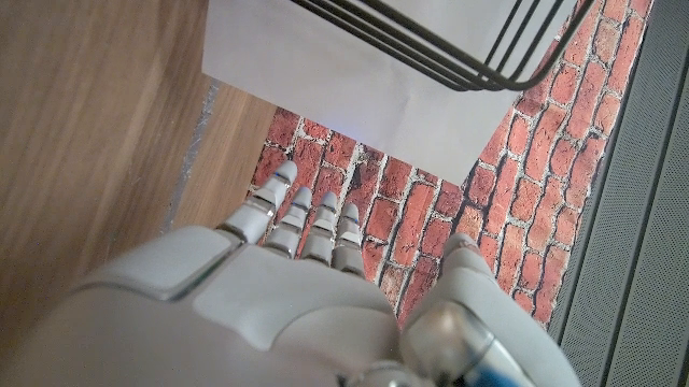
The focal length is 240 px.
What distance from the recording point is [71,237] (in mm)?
146

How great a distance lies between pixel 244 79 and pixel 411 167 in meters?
0.443

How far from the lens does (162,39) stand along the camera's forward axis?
0.536 feet

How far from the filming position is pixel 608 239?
114.8 cm

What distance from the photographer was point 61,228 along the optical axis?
13.8 cm

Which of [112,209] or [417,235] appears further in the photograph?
[417,235]

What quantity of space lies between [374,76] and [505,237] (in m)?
0.588

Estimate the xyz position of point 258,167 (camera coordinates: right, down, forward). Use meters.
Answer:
(-0.187, -0.067, 0.502)

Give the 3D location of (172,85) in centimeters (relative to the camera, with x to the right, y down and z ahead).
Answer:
(-13.7, -8.4, 18.8)

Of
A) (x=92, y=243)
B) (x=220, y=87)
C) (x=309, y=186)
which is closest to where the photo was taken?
(x=92, y=243)

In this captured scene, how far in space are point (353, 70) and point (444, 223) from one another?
18.85 inches

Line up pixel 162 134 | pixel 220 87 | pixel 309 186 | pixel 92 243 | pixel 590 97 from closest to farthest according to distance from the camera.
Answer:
pixel 92 243 < pixel 162 134 < pixel 220 87 < pixel 309 186 < pixel 590 97

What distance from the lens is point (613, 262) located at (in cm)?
111.8

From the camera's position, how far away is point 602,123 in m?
0.611

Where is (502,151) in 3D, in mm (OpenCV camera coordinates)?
(375, -115, 587)

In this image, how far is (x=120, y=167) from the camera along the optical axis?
0.539 feet

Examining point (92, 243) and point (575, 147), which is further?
point (575, 147)

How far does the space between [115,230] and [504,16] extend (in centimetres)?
30.3

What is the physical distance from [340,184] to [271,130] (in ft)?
0.589

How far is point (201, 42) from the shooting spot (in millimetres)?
204

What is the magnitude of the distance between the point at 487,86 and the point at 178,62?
215 millimetres

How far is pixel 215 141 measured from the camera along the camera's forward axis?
29.0 centimetres

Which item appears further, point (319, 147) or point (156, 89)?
point (319, 147)
